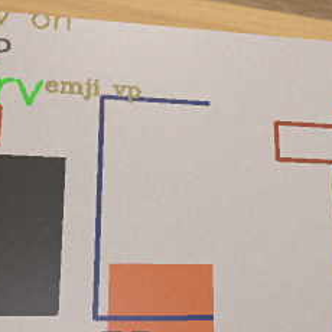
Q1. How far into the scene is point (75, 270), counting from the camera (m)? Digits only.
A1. 0.242

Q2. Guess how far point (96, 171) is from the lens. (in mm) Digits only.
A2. 254

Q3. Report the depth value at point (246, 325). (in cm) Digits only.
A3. 24.4

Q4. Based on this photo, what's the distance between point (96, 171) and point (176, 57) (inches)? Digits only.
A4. 2.2

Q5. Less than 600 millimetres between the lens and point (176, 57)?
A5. Yes

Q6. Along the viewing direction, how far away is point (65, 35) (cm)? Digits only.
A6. 26.8

